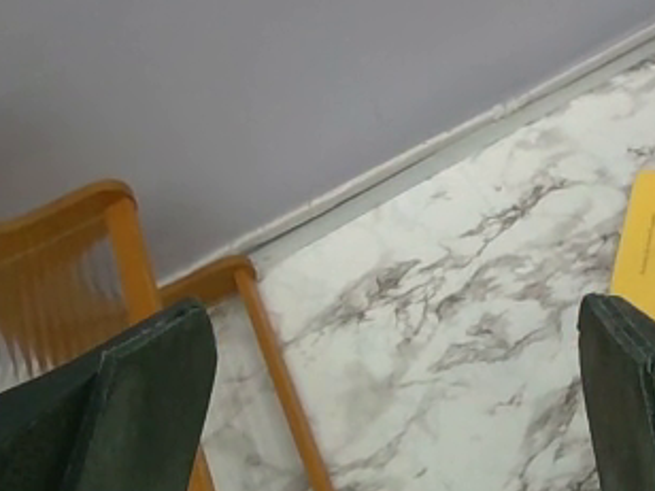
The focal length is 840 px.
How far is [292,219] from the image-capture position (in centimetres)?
75.8

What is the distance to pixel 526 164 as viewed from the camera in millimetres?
715

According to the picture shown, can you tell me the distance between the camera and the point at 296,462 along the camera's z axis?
0.629 meters

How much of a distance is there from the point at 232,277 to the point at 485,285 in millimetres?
209

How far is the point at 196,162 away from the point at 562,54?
34.8 centimetres

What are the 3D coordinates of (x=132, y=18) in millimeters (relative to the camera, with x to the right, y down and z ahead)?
(-129, -153, 572)

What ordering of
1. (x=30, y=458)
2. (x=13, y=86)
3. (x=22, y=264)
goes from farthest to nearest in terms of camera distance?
(x=22, y=264)
(x=13, y=86)
(x=30, y=458)

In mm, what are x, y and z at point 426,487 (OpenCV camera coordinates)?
(71, 170, 590)

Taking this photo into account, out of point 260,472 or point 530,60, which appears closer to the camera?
point 260,472

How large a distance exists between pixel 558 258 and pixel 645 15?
0.278 m

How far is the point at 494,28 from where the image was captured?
27.53 inches

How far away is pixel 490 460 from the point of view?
0.585 metres

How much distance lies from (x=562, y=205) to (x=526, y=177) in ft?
0.145

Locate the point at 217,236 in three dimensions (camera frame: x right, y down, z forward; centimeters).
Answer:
(-9.4, -0.8, 75.0)

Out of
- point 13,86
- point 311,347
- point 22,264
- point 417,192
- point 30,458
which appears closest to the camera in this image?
point 30,458

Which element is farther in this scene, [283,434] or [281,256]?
[281,256]

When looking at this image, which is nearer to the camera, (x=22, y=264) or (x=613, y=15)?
(x=22, y=264)

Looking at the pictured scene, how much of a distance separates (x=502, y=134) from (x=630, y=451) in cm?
65.4

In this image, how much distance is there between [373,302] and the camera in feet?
2.251

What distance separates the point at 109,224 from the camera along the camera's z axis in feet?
1.955

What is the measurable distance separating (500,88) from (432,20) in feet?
0.394

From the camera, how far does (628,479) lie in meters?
0.113

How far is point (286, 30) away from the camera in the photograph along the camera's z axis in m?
0.624
